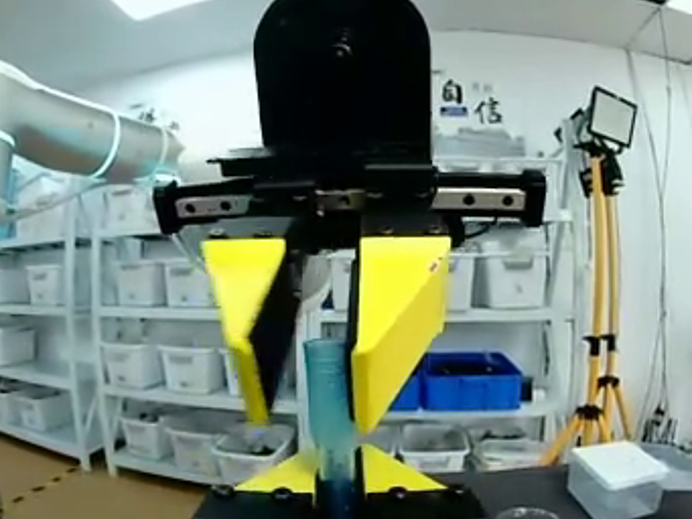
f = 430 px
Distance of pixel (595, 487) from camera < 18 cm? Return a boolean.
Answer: false
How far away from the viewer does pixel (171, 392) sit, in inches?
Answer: approx. 75.2 in
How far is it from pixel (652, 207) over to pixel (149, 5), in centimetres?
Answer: approx. 312.6 cm
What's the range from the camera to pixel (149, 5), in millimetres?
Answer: approx. 1888 mm
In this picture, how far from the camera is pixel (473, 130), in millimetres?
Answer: approx. 2281 mm
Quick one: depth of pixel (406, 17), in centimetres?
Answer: approx. 14.0 cm
